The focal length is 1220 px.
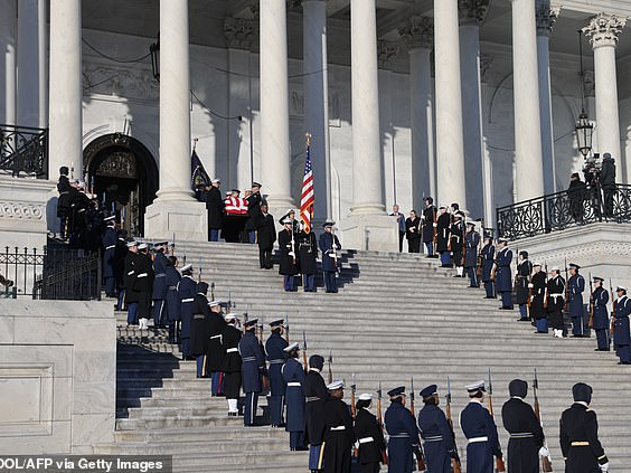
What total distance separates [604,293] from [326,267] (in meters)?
5.89

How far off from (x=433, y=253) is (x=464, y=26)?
10.3 m

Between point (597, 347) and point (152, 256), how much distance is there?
9.49m

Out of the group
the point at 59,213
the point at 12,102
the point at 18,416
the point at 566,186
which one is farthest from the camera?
the point at 566,186

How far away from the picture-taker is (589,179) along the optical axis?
107 feet

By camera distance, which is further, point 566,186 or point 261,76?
point 566,186

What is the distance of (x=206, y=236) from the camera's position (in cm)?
2865

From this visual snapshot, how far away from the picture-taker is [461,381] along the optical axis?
21.5 metres

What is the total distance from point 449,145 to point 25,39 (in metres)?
11.4

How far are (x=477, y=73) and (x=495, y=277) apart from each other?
37.0ft

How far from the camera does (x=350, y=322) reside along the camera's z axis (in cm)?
2389

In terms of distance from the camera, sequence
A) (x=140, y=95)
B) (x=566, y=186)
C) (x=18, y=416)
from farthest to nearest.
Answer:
(x=566, y=186) → (x=140, y=95) → (x=18, y=416)

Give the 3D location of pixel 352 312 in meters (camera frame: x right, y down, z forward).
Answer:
(0.76, 1.53, 24.68)

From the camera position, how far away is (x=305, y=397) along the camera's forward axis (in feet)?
54.5

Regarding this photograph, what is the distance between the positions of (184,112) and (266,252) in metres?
4.79

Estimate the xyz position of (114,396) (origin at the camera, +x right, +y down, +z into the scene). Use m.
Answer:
(-2.83, 2.25, 17.25)

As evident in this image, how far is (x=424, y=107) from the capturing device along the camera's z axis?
39.2 m

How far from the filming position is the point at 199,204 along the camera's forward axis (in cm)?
2887

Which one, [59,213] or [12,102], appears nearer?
[59,213]

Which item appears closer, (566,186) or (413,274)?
(413,274)

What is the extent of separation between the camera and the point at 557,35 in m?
42.5

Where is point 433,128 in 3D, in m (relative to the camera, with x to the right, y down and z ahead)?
(3.86, -3.55, 40.05)

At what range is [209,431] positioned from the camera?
1749cm
